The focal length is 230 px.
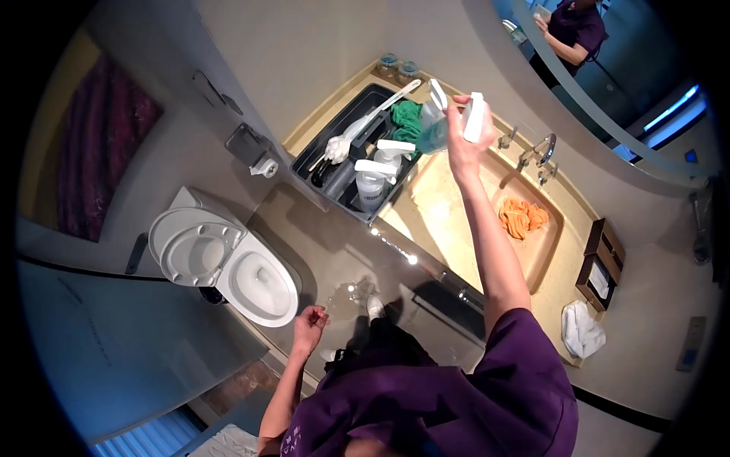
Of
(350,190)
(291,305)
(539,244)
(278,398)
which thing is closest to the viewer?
(278,398)

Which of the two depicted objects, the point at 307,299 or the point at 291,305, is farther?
the point at 307,299

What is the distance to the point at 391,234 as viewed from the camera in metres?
0.709

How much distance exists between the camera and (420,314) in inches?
52.74

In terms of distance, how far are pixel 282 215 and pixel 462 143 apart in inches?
53.91

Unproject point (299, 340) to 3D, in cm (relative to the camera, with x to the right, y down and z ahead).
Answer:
(-16.4, 25.0, 46.7)

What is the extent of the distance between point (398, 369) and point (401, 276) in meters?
1.158

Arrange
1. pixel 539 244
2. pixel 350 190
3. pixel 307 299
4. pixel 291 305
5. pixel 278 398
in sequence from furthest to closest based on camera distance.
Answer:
pixel 307 299, pixel 291 305, pixel 539 244, pixel 350 190, pixel 278 398

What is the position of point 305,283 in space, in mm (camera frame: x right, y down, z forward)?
(-414, 331, 1365)

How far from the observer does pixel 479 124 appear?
0.983 ft

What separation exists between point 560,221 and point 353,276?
115.6 centimetres

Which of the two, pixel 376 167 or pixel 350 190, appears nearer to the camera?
pixel 376 167

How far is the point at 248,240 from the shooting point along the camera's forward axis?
1.066 meters

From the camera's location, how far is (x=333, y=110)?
0.754 m

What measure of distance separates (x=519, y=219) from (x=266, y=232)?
1.453 m

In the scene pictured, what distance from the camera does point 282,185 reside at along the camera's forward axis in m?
1.510

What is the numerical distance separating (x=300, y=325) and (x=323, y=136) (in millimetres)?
520

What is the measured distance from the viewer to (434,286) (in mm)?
1397

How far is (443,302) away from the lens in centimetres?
134.2

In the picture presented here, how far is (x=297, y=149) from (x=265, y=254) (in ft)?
1.893

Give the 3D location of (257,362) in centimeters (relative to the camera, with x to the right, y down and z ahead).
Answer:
(-80.7, 93.2, 129.7)

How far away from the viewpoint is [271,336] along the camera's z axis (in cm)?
138.8

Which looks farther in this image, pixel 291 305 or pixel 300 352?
pixel 291 305
